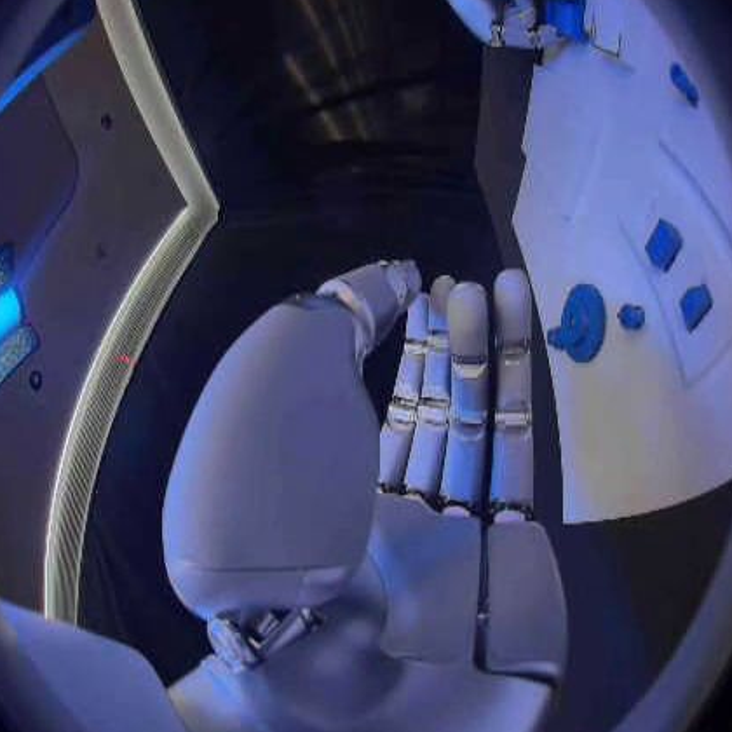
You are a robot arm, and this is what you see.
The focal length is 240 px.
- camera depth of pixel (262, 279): 1042 mm
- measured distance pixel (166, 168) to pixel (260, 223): 921 mm
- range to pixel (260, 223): 1244 mm
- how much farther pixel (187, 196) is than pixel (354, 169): 166 mm
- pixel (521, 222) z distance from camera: 303 mm
